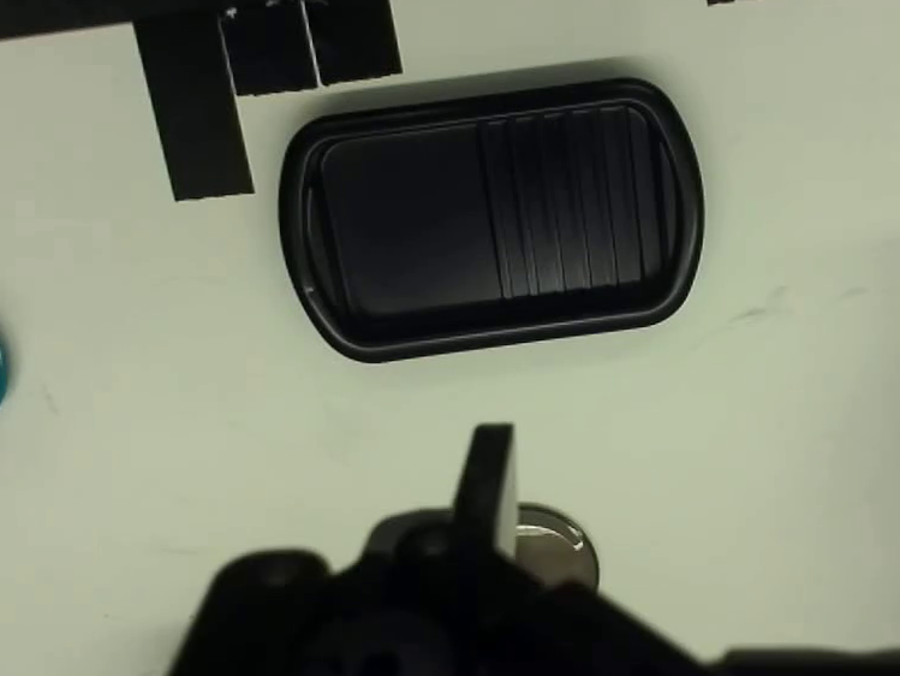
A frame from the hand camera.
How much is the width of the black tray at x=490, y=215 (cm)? about 15.2 centimeters
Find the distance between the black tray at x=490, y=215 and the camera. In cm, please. about 55.1 centimeters
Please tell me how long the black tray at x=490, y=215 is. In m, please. about 0.256 meters
